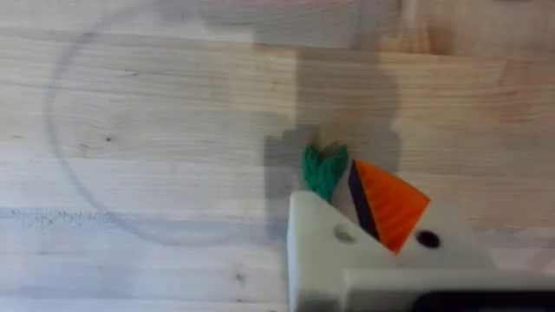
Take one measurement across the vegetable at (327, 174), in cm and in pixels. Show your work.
Actual span: about 3.0 cm
Edge pixels: (303, 174), (342, 174)
Span in pixels = 342 - 303 = 39 px
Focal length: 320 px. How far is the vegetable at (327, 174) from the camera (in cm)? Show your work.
Distance = focal length * actual span / span in pixels = 320 * 3.0 / 39 = 24.6 cm
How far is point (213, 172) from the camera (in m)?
0.255
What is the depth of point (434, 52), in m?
0.227
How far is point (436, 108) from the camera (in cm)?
24.1
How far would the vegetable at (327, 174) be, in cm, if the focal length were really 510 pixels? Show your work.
Distance = focal length * actual span / span in pixels = 510 * 3.0 / 39 = 39.2 cm
